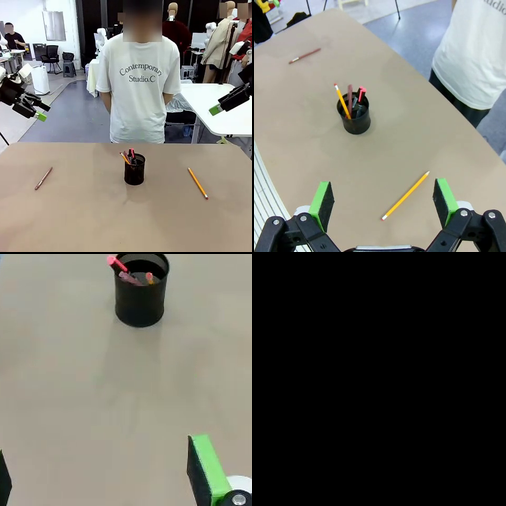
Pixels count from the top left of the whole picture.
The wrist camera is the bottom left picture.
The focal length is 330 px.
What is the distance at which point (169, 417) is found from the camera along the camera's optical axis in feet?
1.519

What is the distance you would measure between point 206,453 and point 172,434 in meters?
0.330

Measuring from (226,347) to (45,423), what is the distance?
0.302 metres

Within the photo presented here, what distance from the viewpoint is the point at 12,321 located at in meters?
0.538

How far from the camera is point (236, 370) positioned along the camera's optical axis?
1.624ft

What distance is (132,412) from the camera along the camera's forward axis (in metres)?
0.466

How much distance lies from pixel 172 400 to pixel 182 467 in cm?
9.8

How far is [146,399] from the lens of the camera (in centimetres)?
47.6

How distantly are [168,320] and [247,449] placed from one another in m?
0.240

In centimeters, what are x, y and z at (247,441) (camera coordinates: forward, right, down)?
(44.5, 17.3, 8.8)

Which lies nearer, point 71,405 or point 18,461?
point 18,461

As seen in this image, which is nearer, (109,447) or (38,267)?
(109,447)

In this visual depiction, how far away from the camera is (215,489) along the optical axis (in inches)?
4.22

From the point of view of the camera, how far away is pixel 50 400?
18.68 inches

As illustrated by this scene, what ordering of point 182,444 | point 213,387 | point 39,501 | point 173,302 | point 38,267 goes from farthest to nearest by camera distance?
point 38,267, point 173,302, point 213,387, point 182,444, point 39,501

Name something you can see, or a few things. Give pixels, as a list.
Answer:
- black mesh pen holder (141,290)

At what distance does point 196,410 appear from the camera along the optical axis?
46.8cm

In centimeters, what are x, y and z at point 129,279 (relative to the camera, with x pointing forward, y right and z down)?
(43.8, 0.6, -13.6)
